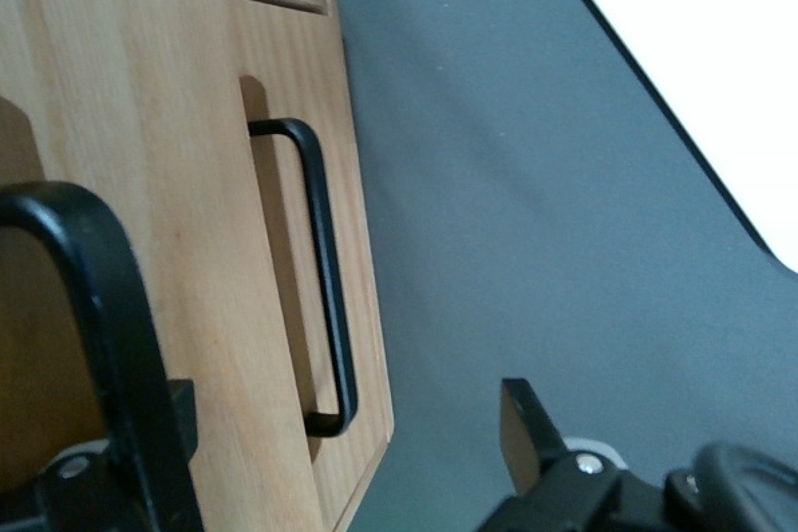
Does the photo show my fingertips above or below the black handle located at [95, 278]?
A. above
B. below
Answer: B. below
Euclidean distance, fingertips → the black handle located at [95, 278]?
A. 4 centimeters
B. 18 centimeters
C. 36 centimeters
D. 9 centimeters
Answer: D. 9 centimeters
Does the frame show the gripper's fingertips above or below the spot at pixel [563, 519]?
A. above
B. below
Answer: A. above
